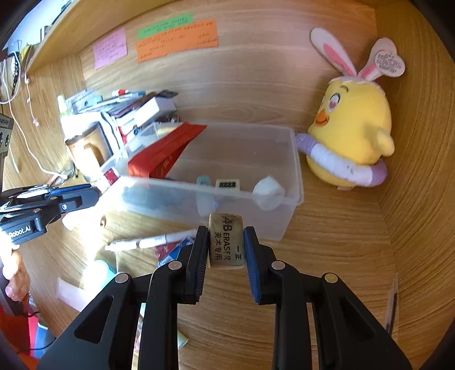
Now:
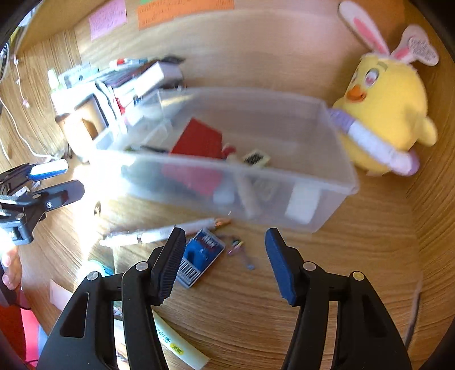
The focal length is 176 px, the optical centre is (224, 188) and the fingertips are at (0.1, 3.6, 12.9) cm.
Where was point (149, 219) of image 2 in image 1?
[145, 230]
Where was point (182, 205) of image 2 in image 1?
[172, 219]
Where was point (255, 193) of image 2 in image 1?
[228, 209]
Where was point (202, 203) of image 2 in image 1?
[187, 218]
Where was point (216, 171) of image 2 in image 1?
[198, 193]
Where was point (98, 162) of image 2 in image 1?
[104, 182]
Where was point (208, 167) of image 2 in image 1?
[193, 190]
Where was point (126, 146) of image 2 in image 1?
[127, 170]
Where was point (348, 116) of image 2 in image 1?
[312, 140]
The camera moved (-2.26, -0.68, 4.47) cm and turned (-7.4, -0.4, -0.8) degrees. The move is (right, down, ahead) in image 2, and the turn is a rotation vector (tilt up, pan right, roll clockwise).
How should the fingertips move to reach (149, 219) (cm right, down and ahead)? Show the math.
In image 1: (145, 230)
Lens distortion: too large to triangulate
Depth by eye ≈ 17.8 cm
Right of the camera ≈ -8.2 cm
Down from the camera ≈ 3.4 cm
Offset = (right, down, depth) - fingertips = (-8.2, 3.4, 17.8) - (0.1, 3.6, 12.9) = (-8.3, -0.2, 4.9) cm
Between the fingers? no
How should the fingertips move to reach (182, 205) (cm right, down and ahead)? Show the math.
In image 1: (172, 219)
Lens distortion: too large to triangulate
Depth by eye ≈ 17.9 cm
Right of the camera = (x - centre x) × depth / focal length = (182 - 224) × 17.9 / 176 = -4.3 cm
Down from the camera = (y - centre y) × depth / focal length = (205 - 188) × 17.9 / 176 = 1.7 cm
Offset = (right, down, depth) - fingertips = (-4.3, 1.7, 17.9) - (0.1, 3.6, 12.9) = (-4.4, -1.9, 5.0) cm
Between the fingers? no
